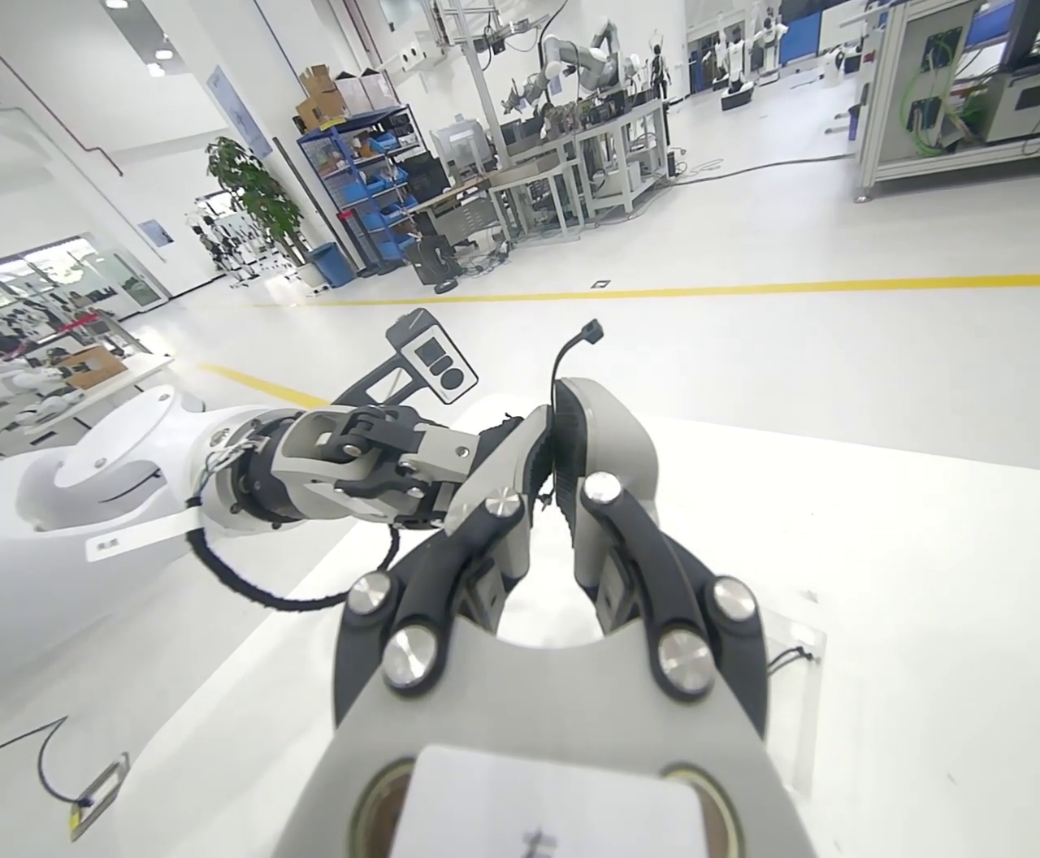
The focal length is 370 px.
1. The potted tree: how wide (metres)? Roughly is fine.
0.5 m
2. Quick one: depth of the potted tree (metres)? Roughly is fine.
4.3 m
